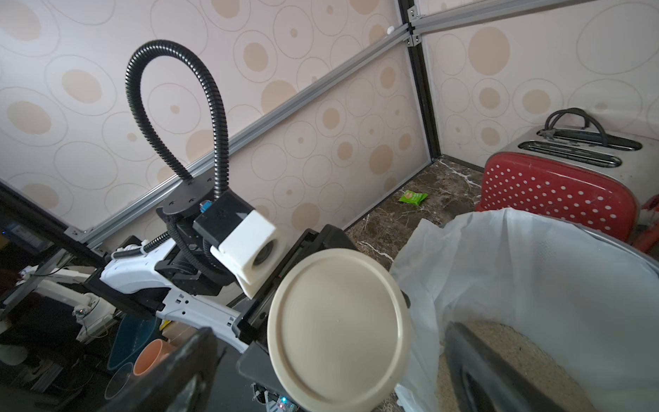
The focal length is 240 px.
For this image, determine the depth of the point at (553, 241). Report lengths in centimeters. 28.1 centimeters
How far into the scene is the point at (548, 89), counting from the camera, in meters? 0.509 meters
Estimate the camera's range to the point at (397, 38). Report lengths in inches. 26.8 inches
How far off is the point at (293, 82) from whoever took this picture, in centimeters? 63.3 centimeters
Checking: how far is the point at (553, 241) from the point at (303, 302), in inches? 12.5 inches
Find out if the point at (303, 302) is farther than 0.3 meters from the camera no
